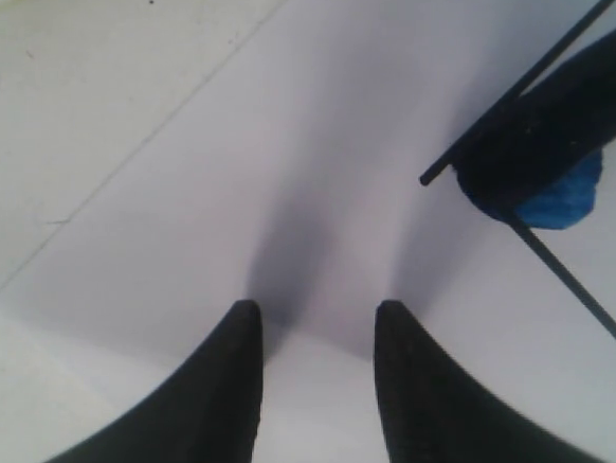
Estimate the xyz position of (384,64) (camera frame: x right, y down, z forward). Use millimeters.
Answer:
(17, -37, 113)

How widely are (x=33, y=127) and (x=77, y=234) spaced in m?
0.025

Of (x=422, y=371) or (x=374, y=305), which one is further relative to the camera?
(x=374, y=305)

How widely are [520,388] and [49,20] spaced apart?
0.133 metres

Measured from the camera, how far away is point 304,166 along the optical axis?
11.5cm

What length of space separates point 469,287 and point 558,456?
0.194 feet

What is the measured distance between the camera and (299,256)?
11.9 cm

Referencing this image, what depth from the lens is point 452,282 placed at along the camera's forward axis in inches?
4.77

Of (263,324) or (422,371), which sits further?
(263,324)

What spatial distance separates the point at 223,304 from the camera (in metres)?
0.120

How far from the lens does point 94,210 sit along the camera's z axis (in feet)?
0.377

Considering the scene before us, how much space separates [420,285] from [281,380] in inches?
1.54

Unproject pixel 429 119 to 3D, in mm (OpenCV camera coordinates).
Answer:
(27, -25, 115)

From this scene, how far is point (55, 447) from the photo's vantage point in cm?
12.3

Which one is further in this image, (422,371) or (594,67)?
(594,67)

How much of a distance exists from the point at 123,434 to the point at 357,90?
8.0cm

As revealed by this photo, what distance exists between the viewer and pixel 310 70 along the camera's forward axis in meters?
0.112

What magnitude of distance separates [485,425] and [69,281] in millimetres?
90

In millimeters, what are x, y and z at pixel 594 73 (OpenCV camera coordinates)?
(60, -33, 109)

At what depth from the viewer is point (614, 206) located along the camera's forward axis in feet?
0.392

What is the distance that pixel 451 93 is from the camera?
0.375 ft
